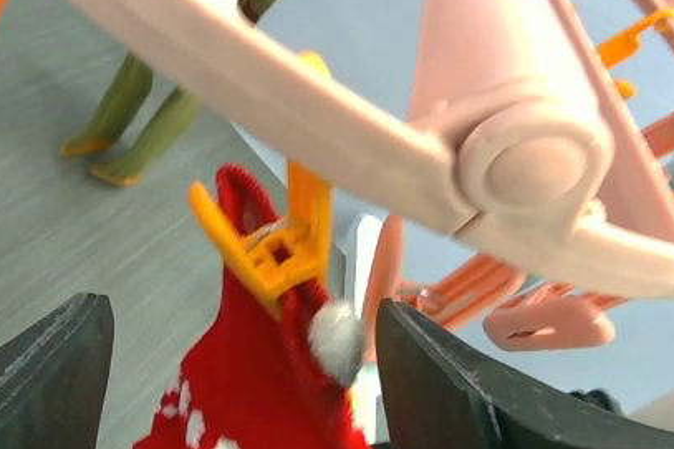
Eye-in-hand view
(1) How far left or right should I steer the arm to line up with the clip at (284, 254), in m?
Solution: right 0.011 metres
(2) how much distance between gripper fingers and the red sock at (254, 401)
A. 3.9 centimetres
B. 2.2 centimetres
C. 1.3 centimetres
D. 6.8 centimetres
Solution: D
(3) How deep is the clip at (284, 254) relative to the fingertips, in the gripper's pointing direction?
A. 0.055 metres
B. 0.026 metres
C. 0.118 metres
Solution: B
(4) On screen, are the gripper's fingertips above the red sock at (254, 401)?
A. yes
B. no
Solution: A
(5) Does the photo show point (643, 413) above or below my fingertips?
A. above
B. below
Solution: B
